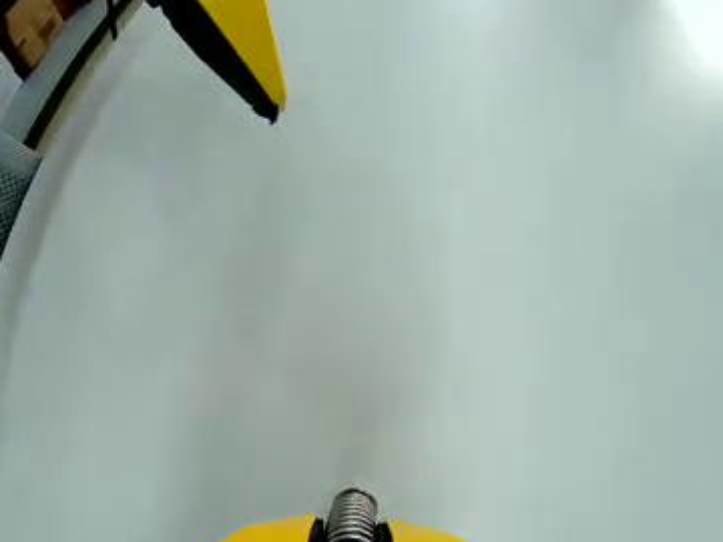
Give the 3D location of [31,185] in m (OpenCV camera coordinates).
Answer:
(-0.197, -0.058, 0.196)

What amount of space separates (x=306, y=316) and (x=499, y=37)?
20.2cm

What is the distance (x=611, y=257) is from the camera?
17.5 centimetres

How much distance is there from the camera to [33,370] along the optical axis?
16.0cm

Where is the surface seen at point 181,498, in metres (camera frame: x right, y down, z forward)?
(-0.073, 0.091, 0.143)

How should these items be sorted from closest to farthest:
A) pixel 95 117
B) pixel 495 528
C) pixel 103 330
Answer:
pixel 495 528, pixel 103 330, pixel 95 117

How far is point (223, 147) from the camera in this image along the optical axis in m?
0.196

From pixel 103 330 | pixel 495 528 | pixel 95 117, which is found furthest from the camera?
pixel 95 117

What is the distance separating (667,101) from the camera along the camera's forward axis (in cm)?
21.2

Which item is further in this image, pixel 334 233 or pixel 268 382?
pixel 334 233

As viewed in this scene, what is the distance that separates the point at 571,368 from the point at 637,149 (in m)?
0.135

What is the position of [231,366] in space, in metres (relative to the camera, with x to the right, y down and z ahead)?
(-0.052, 0.038, 0.161)

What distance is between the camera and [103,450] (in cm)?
14.9

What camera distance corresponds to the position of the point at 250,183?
18.9cm

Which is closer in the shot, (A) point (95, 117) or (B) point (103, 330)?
(B) point (103, 330)

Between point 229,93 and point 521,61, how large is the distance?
0.543 feet

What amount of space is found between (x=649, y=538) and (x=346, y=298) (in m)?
0.181

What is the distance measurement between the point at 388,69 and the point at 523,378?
0.168m

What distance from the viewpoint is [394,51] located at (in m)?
0.217

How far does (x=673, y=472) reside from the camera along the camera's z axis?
0.142 metres

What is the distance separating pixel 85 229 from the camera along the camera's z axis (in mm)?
184

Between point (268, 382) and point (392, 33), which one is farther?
point (392, 33)

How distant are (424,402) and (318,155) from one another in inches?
4.69
